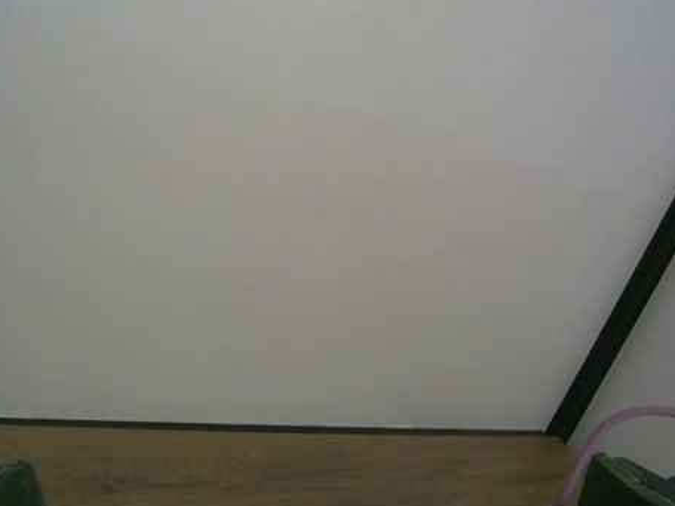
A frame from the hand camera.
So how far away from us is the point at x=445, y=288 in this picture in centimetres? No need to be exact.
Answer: Roughly 80cm.
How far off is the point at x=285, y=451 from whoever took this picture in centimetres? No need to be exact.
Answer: 69cm.
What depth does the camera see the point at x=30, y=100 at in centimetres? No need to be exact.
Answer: It's about 50cm away.
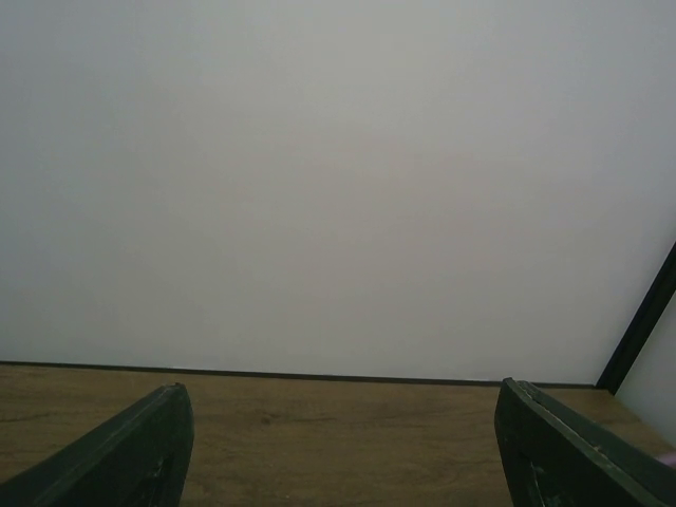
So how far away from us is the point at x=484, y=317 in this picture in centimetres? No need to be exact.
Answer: Roughly 76cm.
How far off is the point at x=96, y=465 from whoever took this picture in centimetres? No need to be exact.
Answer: 6cm.
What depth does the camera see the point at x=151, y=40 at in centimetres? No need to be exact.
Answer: It's about 47cm away.
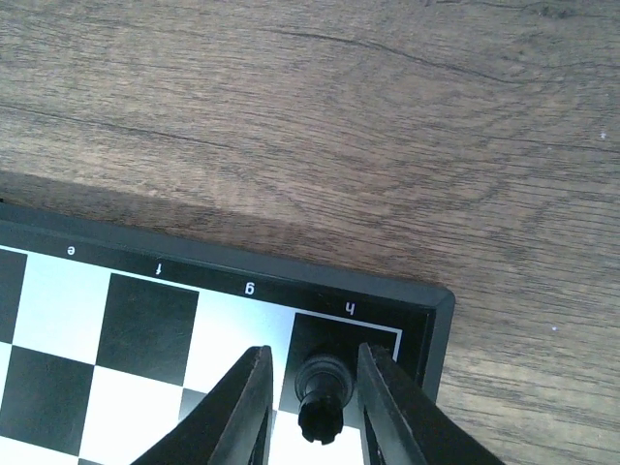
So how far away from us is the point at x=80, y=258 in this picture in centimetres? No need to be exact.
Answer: Roughly 13cm.
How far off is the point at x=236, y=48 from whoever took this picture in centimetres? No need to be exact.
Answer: 14cm.
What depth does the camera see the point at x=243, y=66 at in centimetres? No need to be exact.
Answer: It's about 14cm away.
